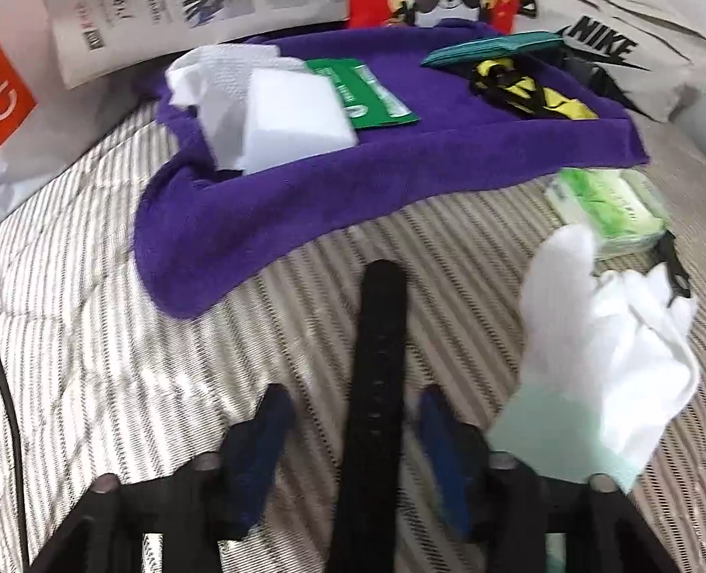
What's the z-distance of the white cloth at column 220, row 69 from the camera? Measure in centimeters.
20 centimeters
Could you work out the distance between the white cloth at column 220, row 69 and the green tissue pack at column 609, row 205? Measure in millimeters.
261 millimeters
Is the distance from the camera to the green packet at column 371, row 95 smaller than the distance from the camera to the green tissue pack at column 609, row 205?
No
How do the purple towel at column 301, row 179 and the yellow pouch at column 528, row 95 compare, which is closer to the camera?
The purple towel
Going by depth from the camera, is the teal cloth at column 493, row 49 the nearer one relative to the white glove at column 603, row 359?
No
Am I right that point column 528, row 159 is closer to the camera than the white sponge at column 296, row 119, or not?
No
